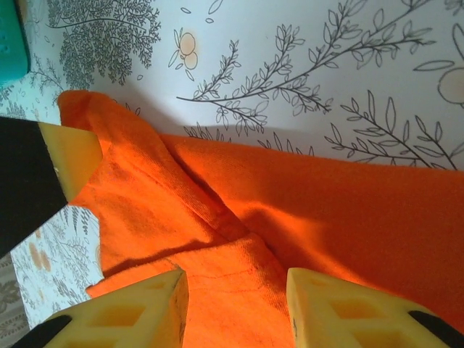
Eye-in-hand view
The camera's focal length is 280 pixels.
Query: how far ahead along the gripper direction is the orange cloth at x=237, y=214
a) 2 cm
b) 3 cm
c) 9 cm
d) 5 cm
Result: b) 3 cm
